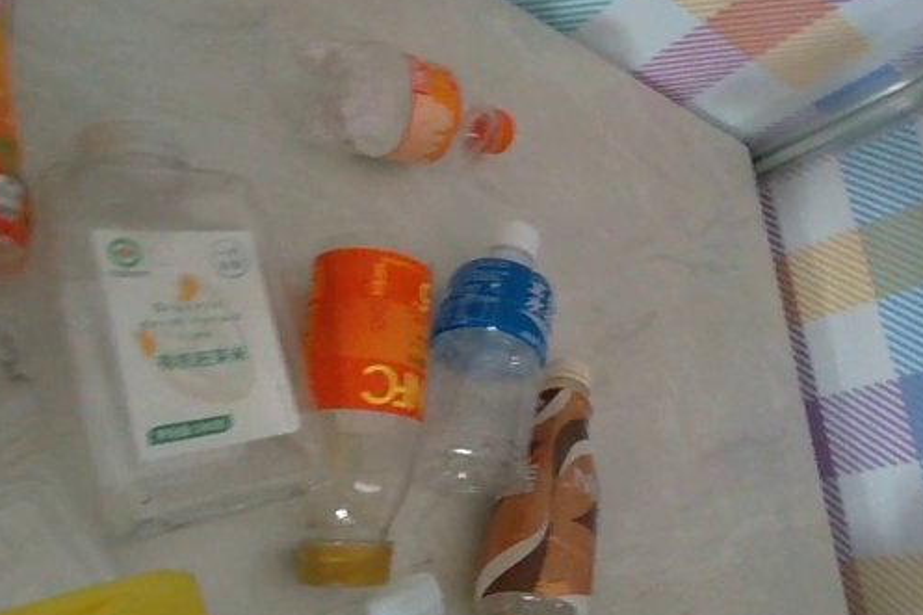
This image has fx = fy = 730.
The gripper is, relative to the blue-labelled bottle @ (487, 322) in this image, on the right.
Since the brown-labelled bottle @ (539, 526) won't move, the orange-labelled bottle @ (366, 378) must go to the right in the image to meet it.
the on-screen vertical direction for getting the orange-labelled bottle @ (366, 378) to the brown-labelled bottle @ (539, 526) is down
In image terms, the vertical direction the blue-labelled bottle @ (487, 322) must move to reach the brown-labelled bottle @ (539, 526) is down.
